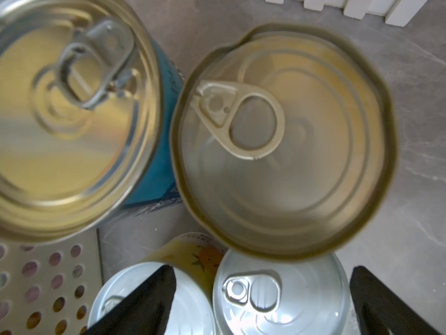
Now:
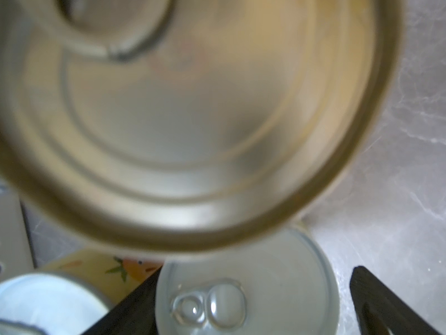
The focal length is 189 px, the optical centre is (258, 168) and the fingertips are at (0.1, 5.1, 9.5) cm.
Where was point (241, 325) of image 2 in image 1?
[273, 309]
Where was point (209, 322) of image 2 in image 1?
[250, 303]
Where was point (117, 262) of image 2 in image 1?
[195, 257]
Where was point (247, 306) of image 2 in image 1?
[280, 295]
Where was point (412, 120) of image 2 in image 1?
[416, 160]
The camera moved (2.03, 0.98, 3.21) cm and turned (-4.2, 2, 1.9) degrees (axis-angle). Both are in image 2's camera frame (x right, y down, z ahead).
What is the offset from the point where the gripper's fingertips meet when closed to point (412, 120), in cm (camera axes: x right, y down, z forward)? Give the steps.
In image 1: (416, 160)
Lens distortion: small
With the camera's turn undone = (416, 160) rotated by (4.2, -2, -1.9) degrees = (406, 141)
Disparity in y = 141 − 120 = 21 px
Pixels from centre = 141 − 168 = -27 px
Depth = (focal length × move down − pixels from centre × move ahead) / disparity = (189 × 0.98 − (-27) × 3.21) / 21 = (185.22 − (-86.67)) / 21 = 271.89 / 21 = 12.9 cm
Right of the camera ≈ 10.6 cm
Down from the camera ≈ -3.1 cm
From the fingertips = (right, down, depth) − fingertips = (10.6, -3.1, 12.9) − (0.1, 5.1, 9.5) = (10.5, -8.2, 3.4) cm
If I closed now, would that point be between the fingertips? no
